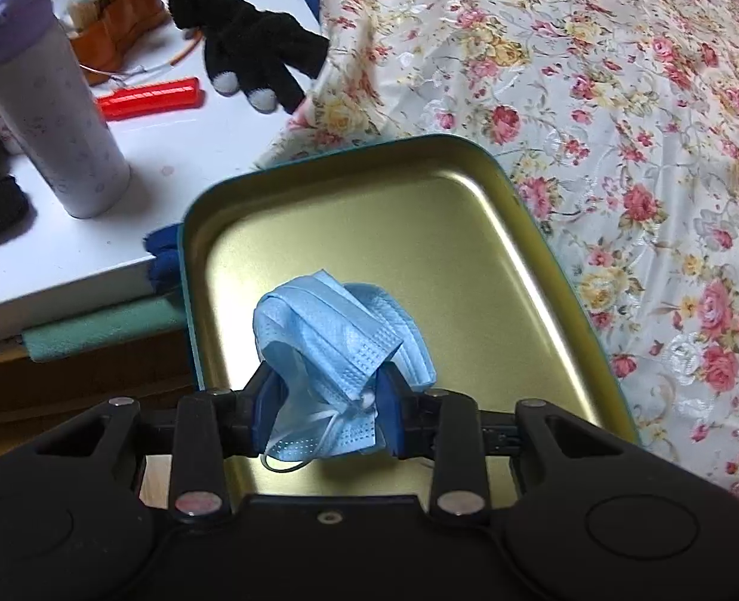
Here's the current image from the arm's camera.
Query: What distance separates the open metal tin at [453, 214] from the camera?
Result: It's 27.6 centimeters away.
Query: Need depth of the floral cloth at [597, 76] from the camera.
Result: Around 25.1 centimeters.
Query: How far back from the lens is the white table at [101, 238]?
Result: Looks like 26.7 centimeters.
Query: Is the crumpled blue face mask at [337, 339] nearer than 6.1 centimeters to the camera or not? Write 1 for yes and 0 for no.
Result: 0
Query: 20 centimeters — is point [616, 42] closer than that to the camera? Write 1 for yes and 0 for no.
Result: 0
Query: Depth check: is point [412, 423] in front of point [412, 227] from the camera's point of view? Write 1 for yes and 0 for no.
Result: 1
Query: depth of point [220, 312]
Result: It's roughly 24.0 centimeters from the lens.
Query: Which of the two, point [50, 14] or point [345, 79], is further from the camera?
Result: My answer is point [345, 79].
